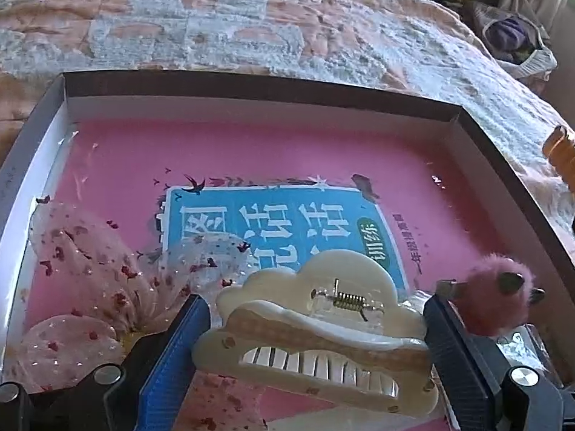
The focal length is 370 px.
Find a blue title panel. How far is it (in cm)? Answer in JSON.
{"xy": [279, 223], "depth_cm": 19.5}
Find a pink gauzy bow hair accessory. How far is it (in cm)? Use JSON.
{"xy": [85, 284], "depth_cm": 11.5}
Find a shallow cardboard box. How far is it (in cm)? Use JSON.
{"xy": [502, 185], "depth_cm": 24.2}
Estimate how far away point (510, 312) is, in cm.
16.4
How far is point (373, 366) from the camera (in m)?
0.099
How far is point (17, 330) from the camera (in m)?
0.118
